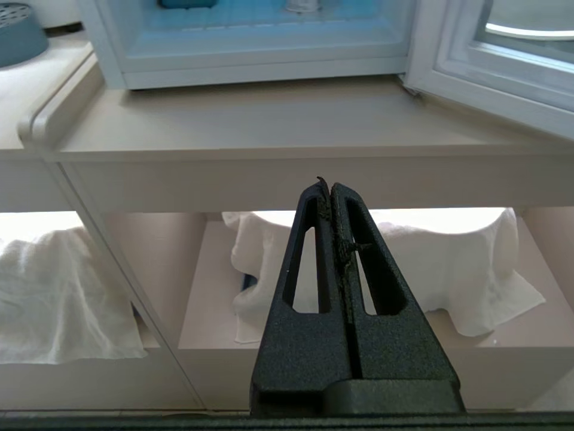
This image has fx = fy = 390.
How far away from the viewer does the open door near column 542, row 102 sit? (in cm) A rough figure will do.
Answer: I'd estimate 35 cm.
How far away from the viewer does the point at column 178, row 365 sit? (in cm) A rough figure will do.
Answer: I'd estimate 84 cm.
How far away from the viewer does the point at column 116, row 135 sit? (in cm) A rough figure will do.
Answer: I'd estimate 43 cm.
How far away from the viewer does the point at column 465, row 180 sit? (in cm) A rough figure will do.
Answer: I'd estimate 42 cm.
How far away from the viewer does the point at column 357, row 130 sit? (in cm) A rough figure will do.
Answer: I'd estimate 41 cm.
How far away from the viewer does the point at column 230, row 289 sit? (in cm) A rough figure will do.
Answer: I'd estimate 87 cm.
